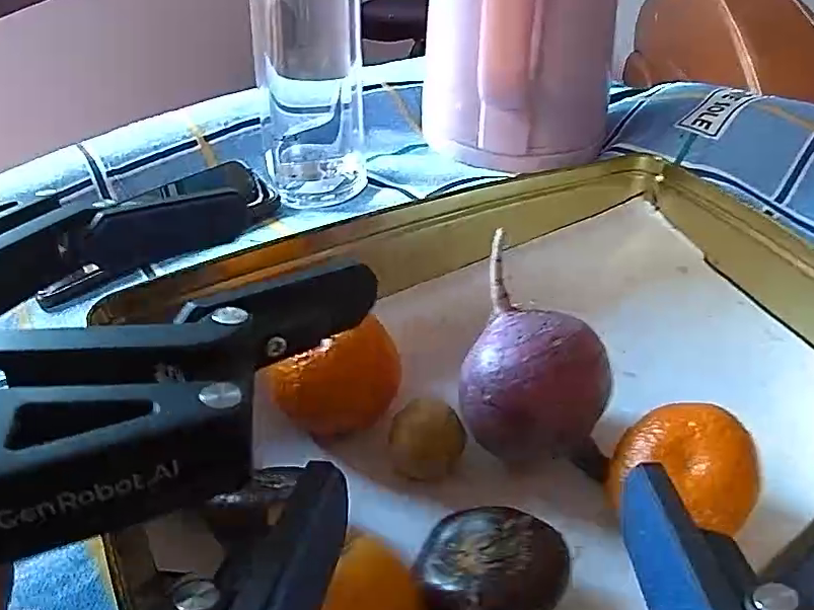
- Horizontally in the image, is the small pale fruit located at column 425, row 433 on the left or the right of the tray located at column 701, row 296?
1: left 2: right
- 1
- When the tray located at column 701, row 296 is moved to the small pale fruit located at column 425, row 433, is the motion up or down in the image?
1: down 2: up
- 1
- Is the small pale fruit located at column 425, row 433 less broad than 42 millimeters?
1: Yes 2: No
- 1
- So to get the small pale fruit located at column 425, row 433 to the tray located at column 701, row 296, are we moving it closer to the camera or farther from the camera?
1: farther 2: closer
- 1
